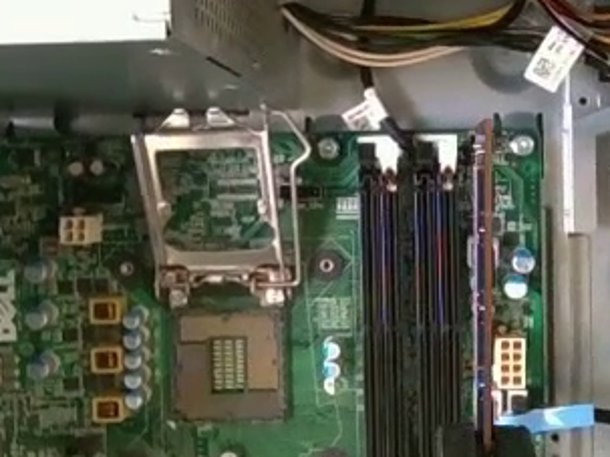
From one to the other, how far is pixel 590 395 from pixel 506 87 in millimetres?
126

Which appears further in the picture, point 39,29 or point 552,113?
point 552,113

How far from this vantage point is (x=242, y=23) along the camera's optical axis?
223 mm

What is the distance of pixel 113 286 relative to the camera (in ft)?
1.03

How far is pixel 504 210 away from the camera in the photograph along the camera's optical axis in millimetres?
291

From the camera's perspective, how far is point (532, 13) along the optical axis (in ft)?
0.95

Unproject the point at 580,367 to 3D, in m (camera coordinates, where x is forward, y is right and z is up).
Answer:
(0.304, 0.109, -0.055)

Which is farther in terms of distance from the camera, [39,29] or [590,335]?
[590,335]

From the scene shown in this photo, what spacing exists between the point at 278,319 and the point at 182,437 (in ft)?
0.19

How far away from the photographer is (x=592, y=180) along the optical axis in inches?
11.41

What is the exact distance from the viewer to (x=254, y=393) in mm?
307

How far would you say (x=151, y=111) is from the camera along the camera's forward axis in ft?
0.99

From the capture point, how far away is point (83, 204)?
1.027 ft

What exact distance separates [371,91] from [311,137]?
28mm

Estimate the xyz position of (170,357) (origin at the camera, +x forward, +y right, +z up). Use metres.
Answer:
(0.312, -0.049, -0.048)

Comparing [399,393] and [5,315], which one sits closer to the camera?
[399,393]

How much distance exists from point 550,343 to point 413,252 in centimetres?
6.7

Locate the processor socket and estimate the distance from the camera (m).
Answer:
(230, 365), 0.309 m
